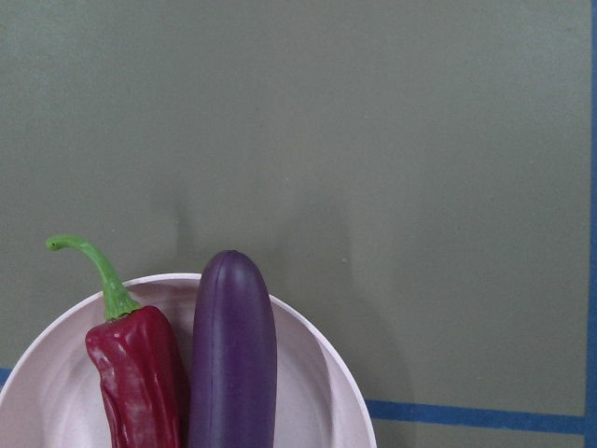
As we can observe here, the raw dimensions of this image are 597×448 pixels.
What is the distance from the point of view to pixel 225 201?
25.6cm

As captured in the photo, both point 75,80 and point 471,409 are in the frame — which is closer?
point 471,409

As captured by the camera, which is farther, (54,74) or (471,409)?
(54,74)

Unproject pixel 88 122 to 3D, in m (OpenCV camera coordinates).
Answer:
(-0.128, -0.063, 0.263)

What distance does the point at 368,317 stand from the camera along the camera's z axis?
24.7 centimetres

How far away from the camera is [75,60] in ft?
0.872

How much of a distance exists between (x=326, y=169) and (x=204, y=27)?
11.5 centimetres

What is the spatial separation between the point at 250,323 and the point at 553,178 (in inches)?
7.56

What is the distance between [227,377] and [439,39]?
8.77 inches

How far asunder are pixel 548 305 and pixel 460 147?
0.338 feet

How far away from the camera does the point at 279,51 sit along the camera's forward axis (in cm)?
26.2

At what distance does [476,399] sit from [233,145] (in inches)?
7.92

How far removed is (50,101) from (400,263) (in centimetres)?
23.3

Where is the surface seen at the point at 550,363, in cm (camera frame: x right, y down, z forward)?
(14.2, 7.7, 24.3)

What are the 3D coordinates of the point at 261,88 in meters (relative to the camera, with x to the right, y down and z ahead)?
(-0.022, -0.083, 0.260)

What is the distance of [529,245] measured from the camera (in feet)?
0.813

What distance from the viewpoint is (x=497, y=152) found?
25.2 centimetres

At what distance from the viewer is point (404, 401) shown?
24.3 centimetres

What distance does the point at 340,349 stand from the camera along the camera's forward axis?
0.808 ft

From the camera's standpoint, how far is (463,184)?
0.252m
